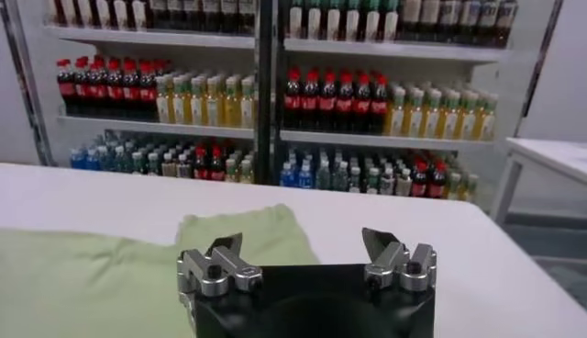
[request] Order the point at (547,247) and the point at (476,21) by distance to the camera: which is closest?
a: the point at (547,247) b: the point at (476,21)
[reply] b
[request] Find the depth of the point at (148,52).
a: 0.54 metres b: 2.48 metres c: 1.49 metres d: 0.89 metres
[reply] c
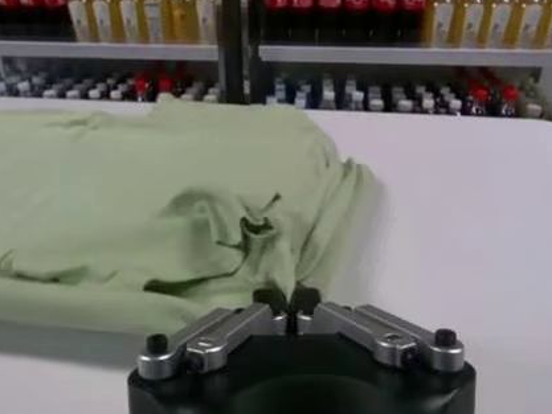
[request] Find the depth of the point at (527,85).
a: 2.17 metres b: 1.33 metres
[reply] b
